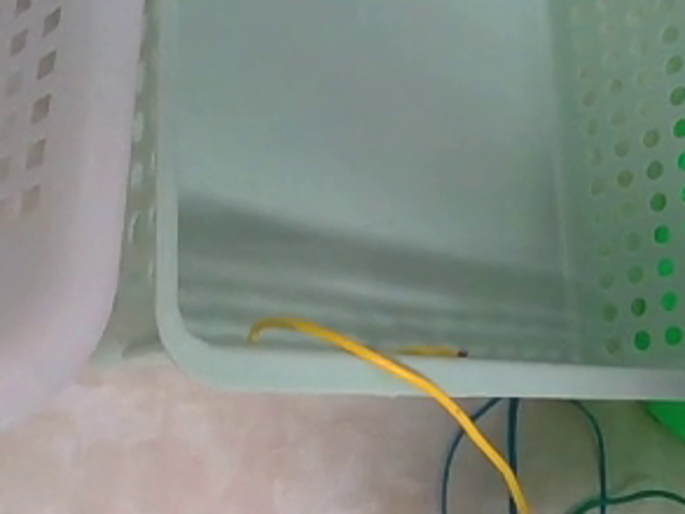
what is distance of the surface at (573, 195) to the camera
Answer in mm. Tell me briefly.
432 millimeters, roughly.
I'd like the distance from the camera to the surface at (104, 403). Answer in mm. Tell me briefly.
288 millimeters.
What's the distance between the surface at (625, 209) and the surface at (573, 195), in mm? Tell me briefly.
My estimate is 29 millimeters.
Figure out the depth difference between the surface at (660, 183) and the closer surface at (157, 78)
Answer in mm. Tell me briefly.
Just about 167 millimeters.
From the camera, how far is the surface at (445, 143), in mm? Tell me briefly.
398 millimeters, roughly.
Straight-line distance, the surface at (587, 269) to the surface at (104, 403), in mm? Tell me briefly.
Straight line: 235 millimeters.
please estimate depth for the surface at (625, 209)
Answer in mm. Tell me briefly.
Somewhere near 411 millimeters.
